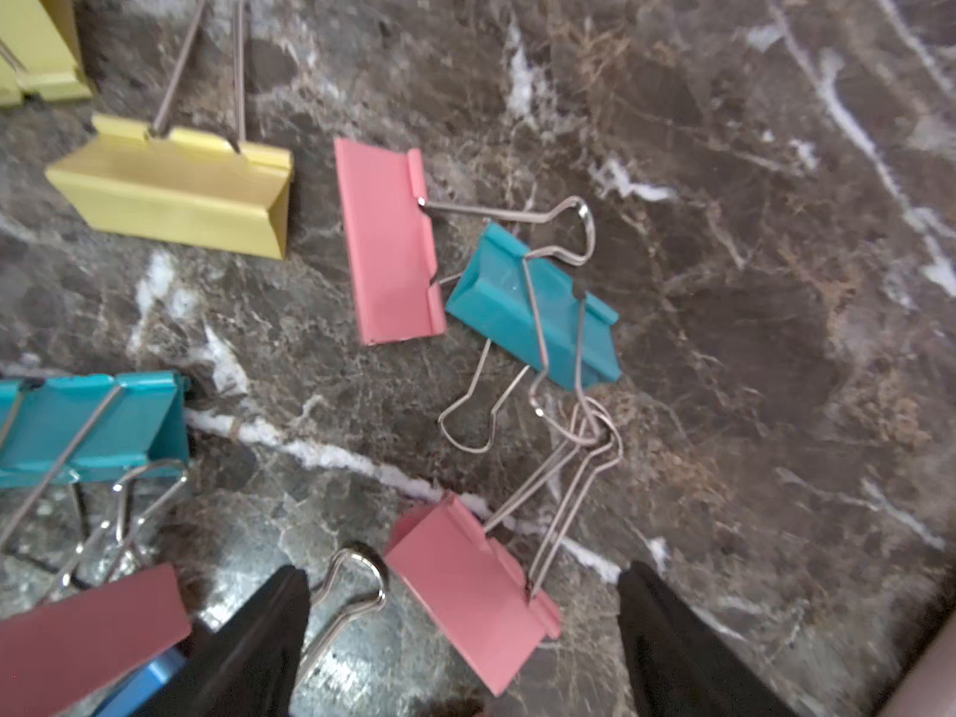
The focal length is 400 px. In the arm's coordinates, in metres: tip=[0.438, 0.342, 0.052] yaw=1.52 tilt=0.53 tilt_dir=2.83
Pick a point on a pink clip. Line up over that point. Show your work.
Pink clip: at (471, 609)
Going straight down, the gripper lands at: (452, 560)
Gap right in the image ≈ 0.007 m
Gap up in the image ≈ -0.014 m
Image right, in the arm's axes = (cos(yaw), sin(yaw)) = (cos(1.52), sin(1.52)) = (0.051, 0.999)
Image up, in the arm's axes = (-sin(yaw), cos(yaw)) = (-0.999, 0.051)
Move = gap right × image right + gap up × image up = 0.007 × (0.051, 0.999) + (-0.014) × (-0.999, 0.051) = (0.014, 0.006) m
Target = tip + move = (0.438, 0.342) + (0.014, 0.006) = (0.452, 0.348) m
Distance to move = √(0.014² + 0.006²) = 0.015 m
Already lined up (within 0.02 m)? 0.015 < 0.02, so yes
